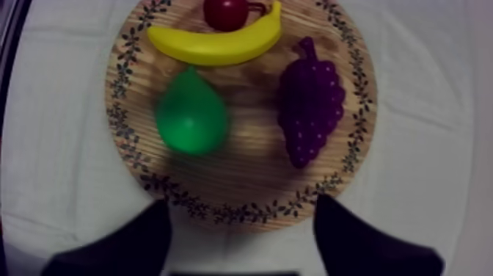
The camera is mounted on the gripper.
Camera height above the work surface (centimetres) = 28.8
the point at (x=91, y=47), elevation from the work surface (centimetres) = 0.0
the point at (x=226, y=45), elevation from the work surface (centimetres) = 3.2
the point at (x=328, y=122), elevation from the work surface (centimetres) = 4.3
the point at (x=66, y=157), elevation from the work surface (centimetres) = 0.0
